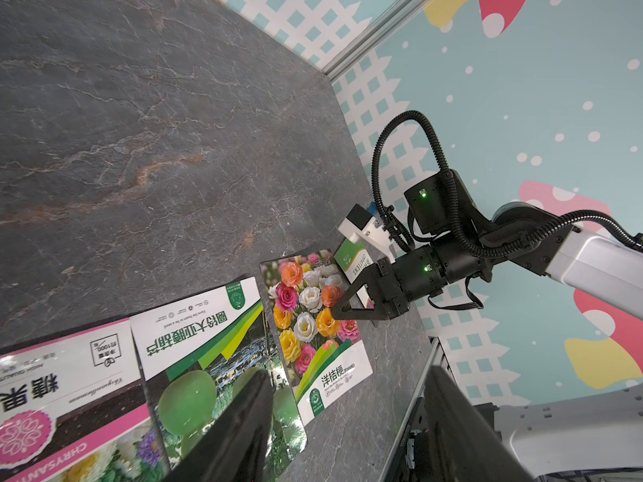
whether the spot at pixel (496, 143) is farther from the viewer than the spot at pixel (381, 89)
no

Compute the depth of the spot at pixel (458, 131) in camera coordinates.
23.6 in

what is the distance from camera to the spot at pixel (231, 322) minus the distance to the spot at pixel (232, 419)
7.9 in

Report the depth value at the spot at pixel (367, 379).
16.1 in

